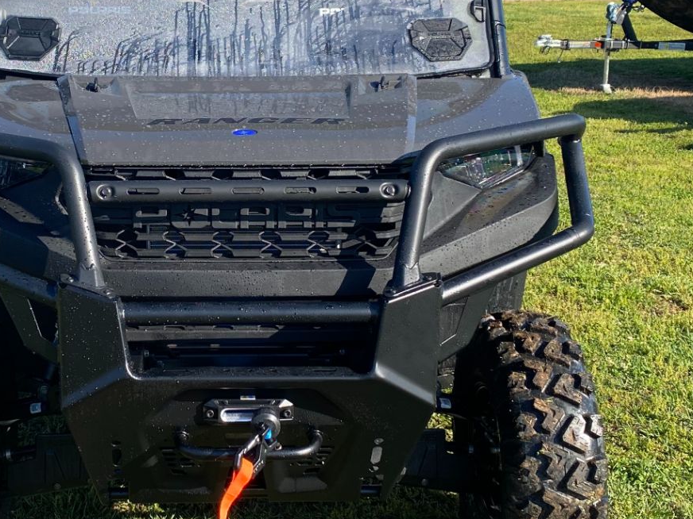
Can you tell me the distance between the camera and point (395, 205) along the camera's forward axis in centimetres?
271

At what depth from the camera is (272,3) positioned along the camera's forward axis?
3.53m

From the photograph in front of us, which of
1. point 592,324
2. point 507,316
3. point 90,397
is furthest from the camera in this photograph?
point 592,324

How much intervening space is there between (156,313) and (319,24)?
130cm

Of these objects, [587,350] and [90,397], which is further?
[587,350]

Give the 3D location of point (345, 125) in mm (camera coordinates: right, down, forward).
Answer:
(-4, -317, 2853)

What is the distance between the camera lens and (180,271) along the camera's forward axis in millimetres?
2584

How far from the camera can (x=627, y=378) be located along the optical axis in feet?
15.4

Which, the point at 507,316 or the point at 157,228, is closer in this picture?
the point at 157,228

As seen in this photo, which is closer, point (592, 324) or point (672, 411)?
point (672, 411)

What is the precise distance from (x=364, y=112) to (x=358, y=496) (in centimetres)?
94

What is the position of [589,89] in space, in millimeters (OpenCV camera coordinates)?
(2479, -1761, 12683)

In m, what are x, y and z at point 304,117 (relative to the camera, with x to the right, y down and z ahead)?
(-0.10, -0.35, 2.92)

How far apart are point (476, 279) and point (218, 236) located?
1.89 feet

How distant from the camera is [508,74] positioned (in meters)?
3.45

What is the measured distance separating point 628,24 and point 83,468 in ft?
32.0

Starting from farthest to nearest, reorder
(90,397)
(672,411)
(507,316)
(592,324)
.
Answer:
(592,324) > (672,411) > (507,316) > (90,397)

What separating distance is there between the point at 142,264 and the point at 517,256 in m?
0.87

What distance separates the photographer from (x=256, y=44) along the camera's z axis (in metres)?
3.44

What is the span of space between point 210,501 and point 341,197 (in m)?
0.82

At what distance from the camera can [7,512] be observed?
3.25 m

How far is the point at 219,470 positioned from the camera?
2789mm

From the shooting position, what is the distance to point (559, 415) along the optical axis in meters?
2.93
